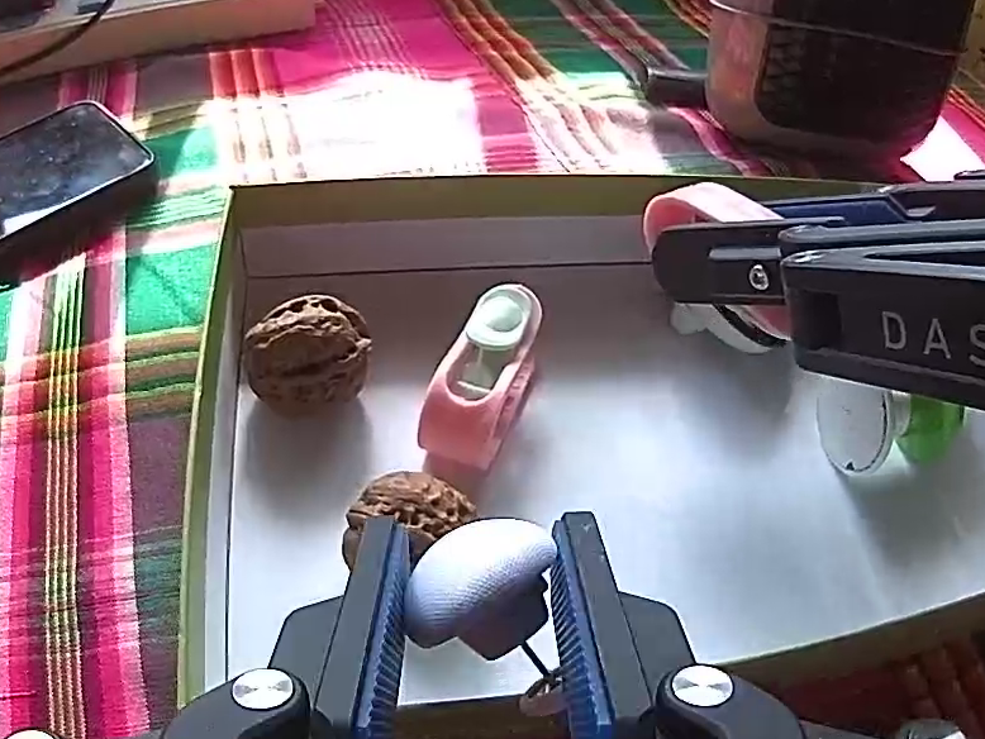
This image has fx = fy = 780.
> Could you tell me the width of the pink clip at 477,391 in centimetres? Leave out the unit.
2.1
